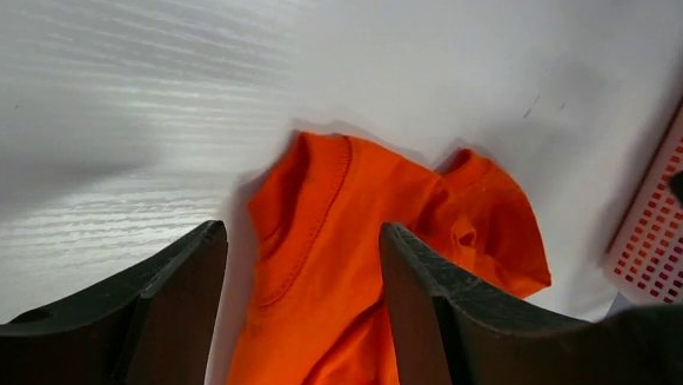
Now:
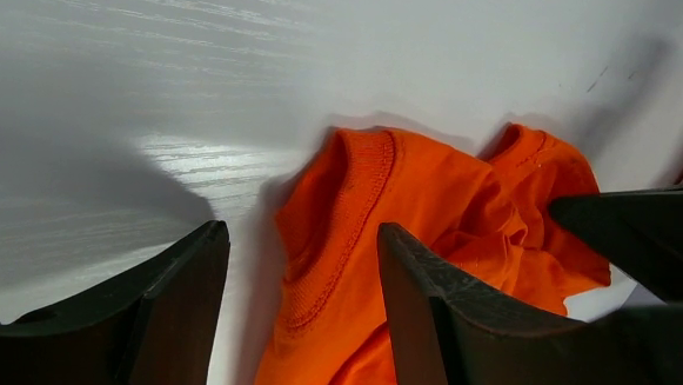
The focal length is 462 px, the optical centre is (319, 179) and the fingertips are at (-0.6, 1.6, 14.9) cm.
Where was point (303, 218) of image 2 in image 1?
[273, 206]
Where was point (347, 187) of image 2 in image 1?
[310, 182]
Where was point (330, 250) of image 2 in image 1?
[295, 236]
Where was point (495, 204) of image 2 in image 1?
[445, 209]
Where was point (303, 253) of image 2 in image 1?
[272, 237]
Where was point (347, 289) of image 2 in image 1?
[312, 273]
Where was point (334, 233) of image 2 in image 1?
[299, 221]
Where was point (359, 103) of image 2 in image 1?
[319, 111]
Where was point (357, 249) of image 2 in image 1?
[321, 237]
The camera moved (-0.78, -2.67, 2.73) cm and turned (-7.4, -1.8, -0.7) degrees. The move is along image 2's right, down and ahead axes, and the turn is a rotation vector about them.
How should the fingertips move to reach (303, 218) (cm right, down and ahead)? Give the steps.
Match in image 1: (273, 206)
Lens distortion: small
Without the rotation = (273, 206) rotated by (7.4, 1.8, 0.7) degrees = (288, 146)
Disparity in y = 146 - 218 = -72 px
Pixels from centre = 146 - 179 = -33 px
Depth = (focal length · move down - pixels from centre · move ahead) / disparity = (462 · (-2.67) - (-33) · 2.73) / (-72) = (-1233.54 - (-90.09)) / (-72) = -1143.45 / (-72) = 15.9 cm
Right of the camera = (x - centre x) · depth / focal length = (303 - 319) · 15.9 / 462 = -0.6 cm
Down from the camera = (y - centre y) · depth / focal length = (218 - 179) · 15.9 / 462 = 1.3 cm
From the fingertips = (right, down, depth) - fingertips = (-0.6, 1.3, 15.9) - (-0.6, 1.6, 14.9) = (0.0, -0.3, 1.0) cm
If I closed now, would that point be between the fingertips? maybe
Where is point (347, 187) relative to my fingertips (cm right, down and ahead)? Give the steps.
Match in image 1: (310, 182)
Lens distortion: small
Without the rotation = (310, 182) rotated by (7.4, 1.8, 0.7) degrees = (325, 122)
Disparity in y = 122 - 187 = -65 px
Pixels from centre = 122 - 179 = -57 px
Depth = (focal length · move down - pixels from centre · move ahead) / disparity = (462 · (-2.67) - (-57) · 2.73) / (-65) = (-1233.54 - (-155.61)) / (-65) = -1077.93 / (-65) = 16.6 cm
Right of the camera = (x - centre x) · depth / focal length = (347 - 319) · 16.6 / 462 = 1.0 cm
Down from the camera = (y - centre y) · depth / focal length = (187 - 179) · 16.6 / 462 = 0.3 cm
From the fingertips = (right, down, depth) - fingertips = (1.0, 0.3, 16.6) - (-0.6, 1.6, 14.9) = (1.6, -1.3, 1.7) cm
If I closed now, would that point be between the fingertips? no
